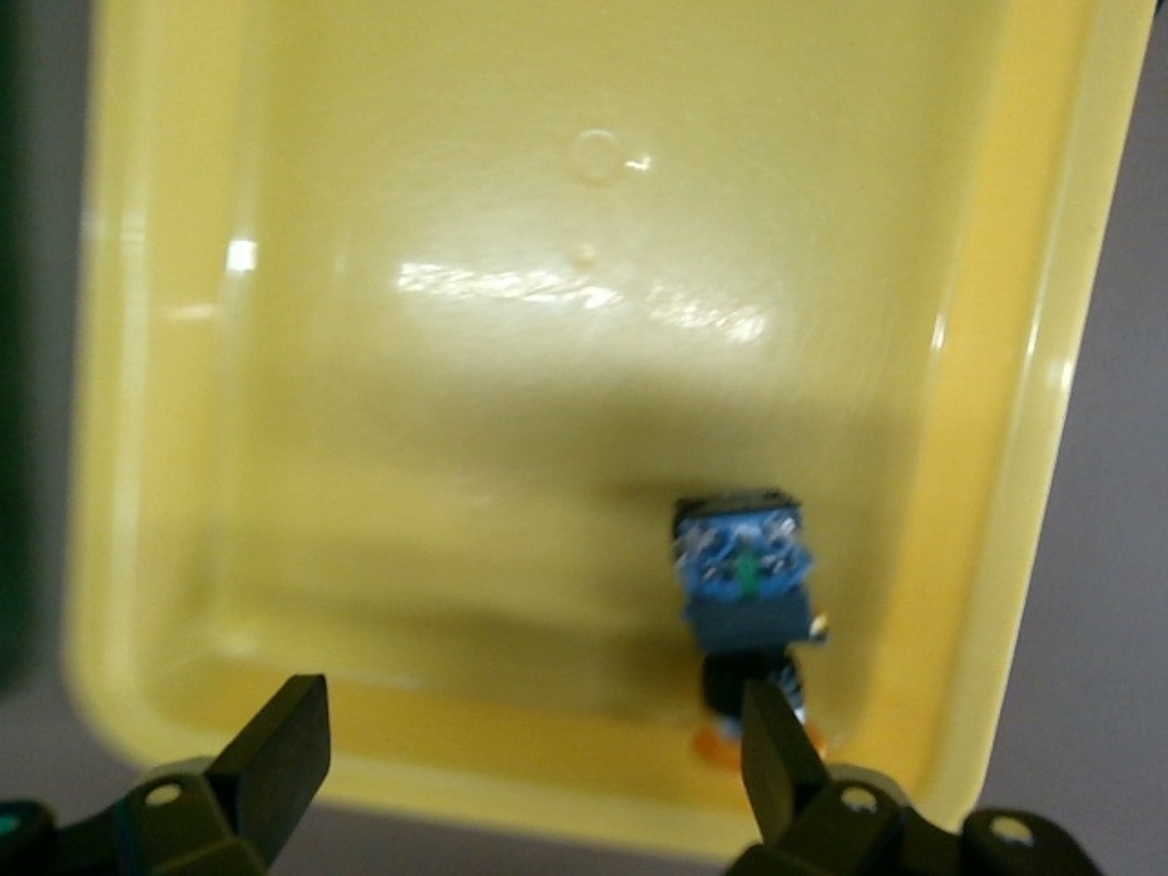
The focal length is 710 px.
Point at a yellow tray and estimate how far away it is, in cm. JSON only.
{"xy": [364, 457], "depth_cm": 22.5}
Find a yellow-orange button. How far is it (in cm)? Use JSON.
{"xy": [723, 749], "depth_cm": 21.2}
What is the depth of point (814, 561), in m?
0.23
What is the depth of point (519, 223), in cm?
21.4
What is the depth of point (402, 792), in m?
0.21
